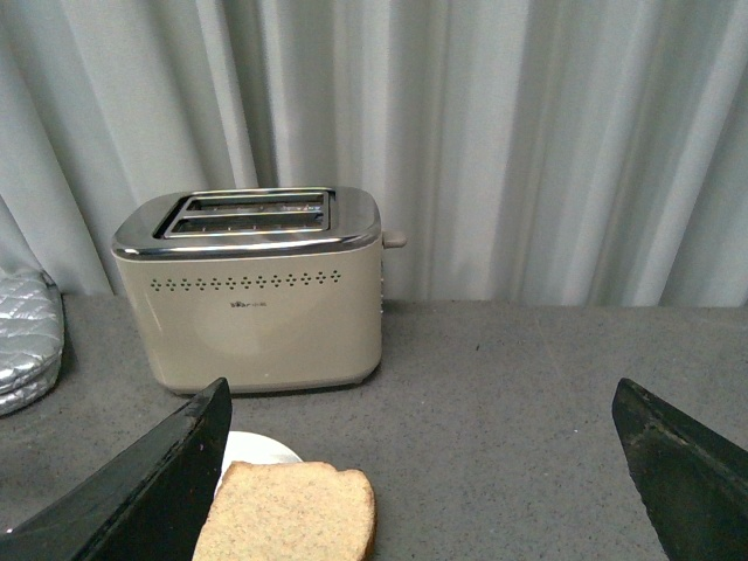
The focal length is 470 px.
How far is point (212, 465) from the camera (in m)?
0.089
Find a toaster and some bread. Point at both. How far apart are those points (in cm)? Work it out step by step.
Toaster: at (251, 293), depth ≈ 42.6 cm
Bread: at (293, 514), depth ≈ 35.3 cm
Offset in the image plane ≈ 17.5 cm
Depth offset = 42.6 − 35.3 = 7.3 cm
Total distance = √(offset in the image plane² + depth offset²) = √(17.5² + 7.3²) = 19.0 cm
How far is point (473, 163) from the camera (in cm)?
59.1
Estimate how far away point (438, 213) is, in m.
0.648
